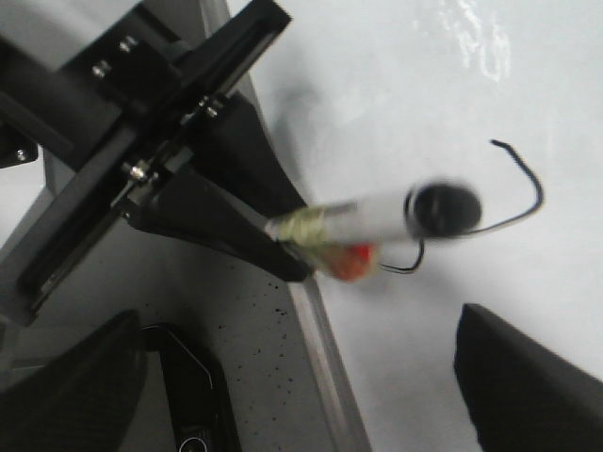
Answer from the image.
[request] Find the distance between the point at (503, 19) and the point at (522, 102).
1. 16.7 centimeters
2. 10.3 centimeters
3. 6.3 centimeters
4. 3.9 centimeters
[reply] 4. 3.9 centimeters
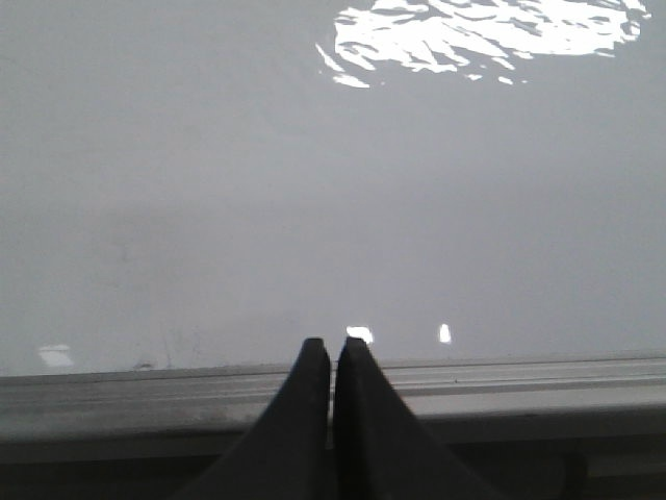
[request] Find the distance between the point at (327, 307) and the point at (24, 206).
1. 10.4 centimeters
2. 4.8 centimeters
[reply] 1. 10.4 centimeters
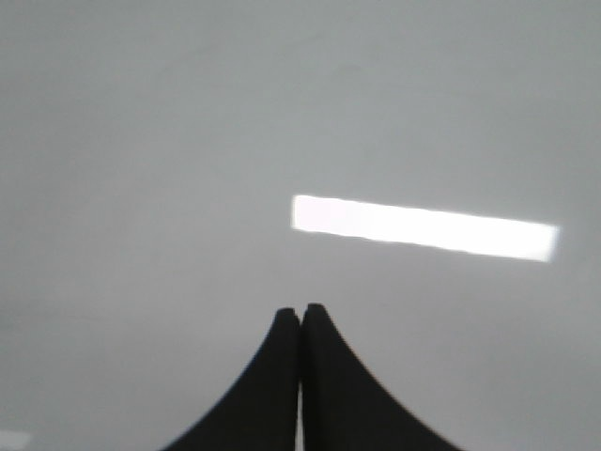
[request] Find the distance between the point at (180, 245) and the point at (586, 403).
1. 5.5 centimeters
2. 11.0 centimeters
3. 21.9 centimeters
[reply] 3. 21.9 centimeters
